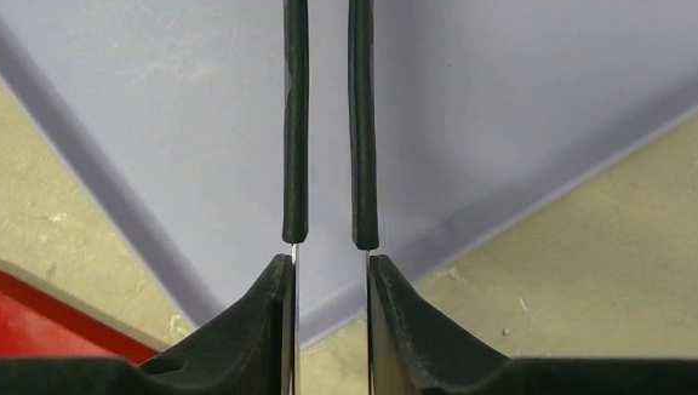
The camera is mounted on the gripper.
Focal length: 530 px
Camera-to-pixel x=376, y=286 range?
Answer:
12.1 cm
Less than 9 cm from the camera: is that where pixel x=675, y=204 is?
Answer:
no
The tray @ x=542, y=154 from pixel x=240, y=225, distance?
Answer:
11.2 cm
Checking: how far is pixel x=184, y=166 from pixel x=639, y=196?
Answer:
16.5 cm
